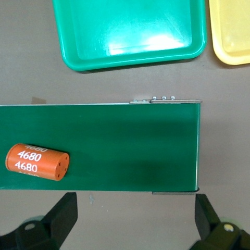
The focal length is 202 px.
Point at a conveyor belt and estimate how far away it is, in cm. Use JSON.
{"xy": [124, 146], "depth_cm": 33.0}
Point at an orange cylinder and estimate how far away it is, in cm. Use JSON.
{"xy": [37, 162], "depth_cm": 30.6}
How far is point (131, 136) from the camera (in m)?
0.326
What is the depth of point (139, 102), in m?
0.319
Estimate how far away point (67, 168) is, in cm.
33.8
